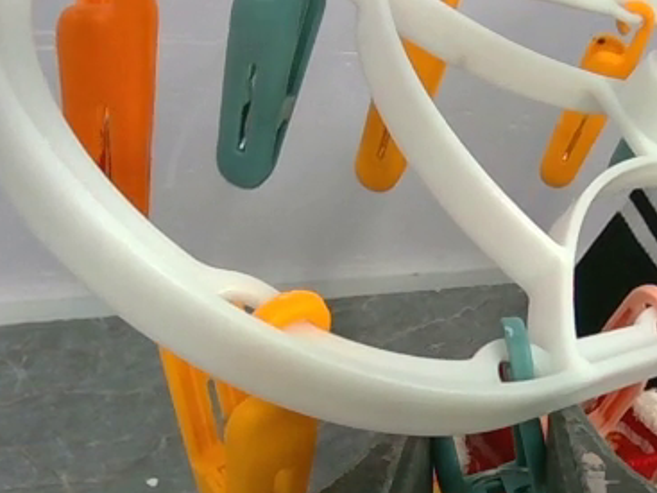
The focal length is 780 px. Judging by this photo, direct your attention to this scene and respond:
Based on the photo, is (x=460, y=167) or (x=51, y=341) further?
(x=51, y=341)

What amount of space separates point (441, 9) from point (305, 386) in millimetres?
107

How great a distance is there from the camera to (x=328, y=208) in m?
0.676

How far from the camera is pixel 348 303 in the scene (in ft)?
2.349

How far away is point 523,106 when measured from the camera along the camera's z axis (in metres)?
0.635

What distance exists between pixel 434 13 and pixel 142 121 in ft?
0.216

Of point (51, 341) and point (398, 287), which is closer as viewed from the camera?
point (51, 341)

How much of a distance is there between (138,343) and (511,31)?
0.377m

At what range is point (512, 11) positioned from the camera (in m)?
0.561

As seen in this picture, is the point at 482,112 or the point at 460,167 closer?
the point at 460,167

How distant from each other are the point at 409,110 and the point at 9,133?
66 millimetres

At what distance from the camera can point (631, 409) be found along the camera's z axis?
19.3 centimetres

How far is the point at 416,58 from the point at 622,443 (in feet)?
0.375

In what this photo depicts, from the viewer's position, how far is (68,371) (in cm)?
63.0

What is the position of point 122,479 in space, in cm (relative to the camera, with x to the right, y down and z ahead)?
(-14.2, 16.6, 57.8)

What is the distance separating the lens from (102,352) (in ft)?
2.115

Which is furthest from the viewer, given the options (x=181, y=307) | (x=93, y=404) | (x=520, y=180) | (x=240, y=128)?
(x=520, y=180)

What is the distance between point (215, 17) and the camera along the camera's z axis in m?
0.528

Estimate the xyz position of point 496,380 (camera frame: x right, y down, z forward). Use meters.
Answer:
(0.025, 0.020, 0.114)

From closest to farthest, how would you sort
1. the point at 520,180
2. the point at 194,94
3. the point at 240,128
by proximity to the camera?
the point at 240,128, the point at 194,94, the point at 520,180

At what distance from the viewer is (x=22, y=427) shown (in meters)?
0.596

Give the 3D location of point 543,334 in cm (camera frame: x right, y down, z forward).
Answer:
(3.5, 1.4, 12.3)

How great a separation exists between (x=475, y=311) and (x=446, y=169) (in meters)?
0.613
